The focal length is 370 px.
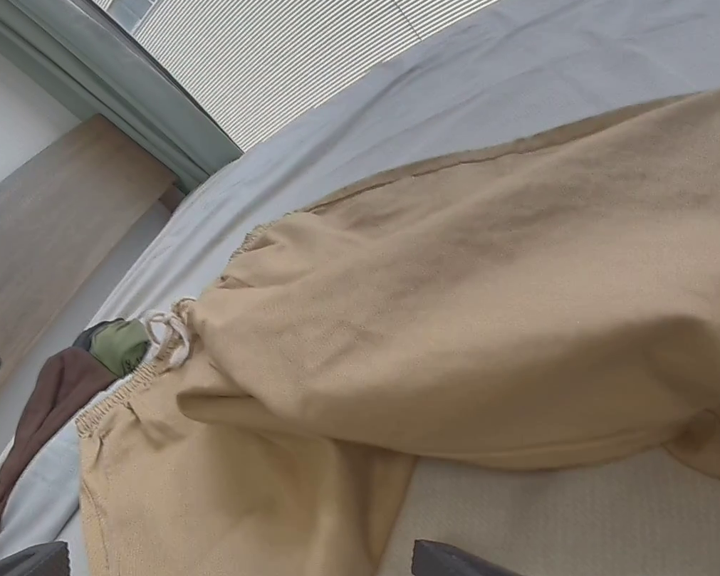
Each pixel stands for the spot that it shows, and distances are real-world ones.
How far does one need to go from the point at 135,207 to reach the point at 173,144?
0.890ft

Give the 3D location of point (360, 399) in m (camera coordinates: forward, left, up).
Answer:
(0.102, -0.001, -0.031)

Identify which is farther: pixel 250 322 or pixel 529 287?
pixel 250 322

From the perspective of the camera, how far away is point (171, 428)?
0.244m

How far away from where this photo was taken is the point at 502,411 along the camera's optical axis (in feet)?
0.301

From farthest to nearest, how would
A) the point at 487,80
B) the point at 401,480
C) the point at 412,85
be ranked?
the point at 412,85, the point at 487,80, the point at 401,480

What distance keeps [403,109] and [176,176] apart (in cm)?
106.5

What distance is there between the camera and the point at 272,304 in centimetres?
13.9

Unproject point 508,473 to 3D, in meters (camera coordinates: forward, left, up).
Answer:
(0.122, -0.056, -0.061)

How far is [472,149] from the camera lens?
0.296 m

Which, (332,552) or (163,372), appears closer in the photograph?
(332,552)

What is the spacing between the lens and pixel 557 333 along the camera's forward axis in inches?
3.27

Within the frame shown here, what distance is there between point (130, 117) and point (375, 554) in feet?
4.636

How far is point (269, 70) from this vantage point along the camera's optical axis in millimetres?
1103

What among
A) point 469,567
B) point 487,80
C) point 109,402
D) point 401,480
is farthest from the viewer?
point 487,80

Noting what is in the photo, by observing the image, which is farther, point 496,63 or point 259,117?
point 259,117

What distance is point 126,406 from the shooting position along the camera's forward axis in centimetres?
26.9

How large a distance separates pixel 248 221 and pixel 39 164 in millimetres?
890

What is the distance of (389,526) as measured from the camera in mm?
124

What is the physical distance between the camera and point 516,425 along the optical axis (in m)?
0.093

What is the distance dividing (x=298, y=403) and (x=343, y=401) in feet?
0.050

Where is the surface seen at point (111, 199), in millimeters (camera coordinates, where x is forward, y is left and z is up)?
(1009, 767, 322)

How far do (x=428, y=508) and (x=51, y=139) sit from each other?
1480mm
